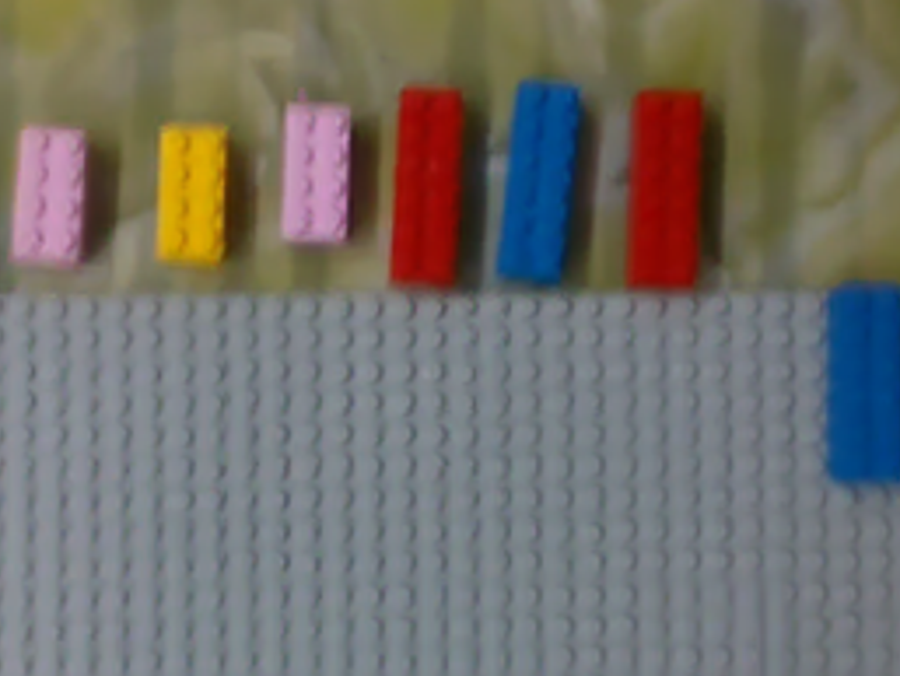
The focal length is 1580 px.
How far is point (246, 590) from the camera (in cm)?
38.1
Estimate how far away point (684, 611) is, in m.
0.383
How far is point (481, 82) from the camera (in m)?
0.386
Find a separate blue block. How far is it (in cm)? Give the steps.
Pixel: (870, 362)
Opposite edges: (868, 285), (868, 481)
Span in pixels = 481 - 285 = 196 px
Real span ≈ 4.7 cm
Depth = focal length · real span / span in pixels = 1580 · 4.7 / 196 = 37.9 cm
